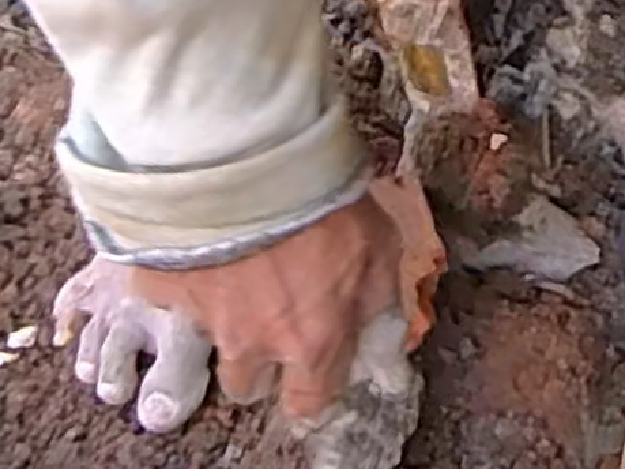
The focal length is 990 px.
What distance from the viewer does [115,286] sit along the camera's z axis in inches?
22.35

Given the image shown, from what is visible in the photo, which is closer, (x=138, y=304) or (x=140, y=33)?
(x=140, y=33)

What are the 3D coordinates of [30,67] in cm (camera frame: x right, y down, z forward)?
(-19.7, -11.8, 72.7)

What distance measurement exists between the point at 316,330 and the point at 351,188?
0.051 meters

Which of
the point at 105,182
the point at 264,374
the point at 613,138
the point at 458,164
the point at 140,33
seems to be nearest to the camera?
the point at 140,33

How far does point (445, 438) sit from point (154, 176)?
0.942 feet

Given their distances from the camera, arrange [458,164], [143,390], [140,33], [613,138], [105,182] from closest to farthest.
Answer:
[140,33], [105,182], [143,390], [458,164], [613,138]

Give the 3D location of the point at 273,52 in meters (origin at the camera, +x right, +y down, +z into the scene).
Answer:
(-0.013, -0.060, 0.327)

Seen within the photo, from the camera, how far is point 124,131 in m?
0.339

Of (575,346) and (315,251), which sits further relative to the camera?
(575,346)

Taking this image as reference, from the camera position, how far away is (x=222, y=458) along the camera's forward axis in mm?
534

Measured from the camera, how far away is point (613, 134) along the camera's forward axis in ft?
2.230

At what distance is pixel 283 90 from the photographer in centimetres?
33.0

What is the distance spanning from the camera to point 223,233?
33.9 cm

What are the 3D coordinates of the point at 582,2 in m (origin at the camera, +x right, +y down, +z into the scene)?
(0.191, -0.165, 0.684)

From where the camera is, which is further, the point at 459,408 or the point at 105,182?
the point at 459,408

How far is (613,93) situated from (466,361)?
0.232 meters

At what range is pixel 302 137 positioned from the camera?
33.6cm

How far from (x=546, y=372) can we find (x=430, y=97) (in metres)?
0.225

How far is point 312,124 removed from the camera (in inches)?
13.27

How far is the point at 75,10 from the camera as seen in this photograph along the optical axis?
0.309 meters

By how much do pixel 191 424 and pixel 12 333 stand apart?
0.391ft

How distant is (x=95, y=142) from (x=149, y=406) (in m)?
0.206
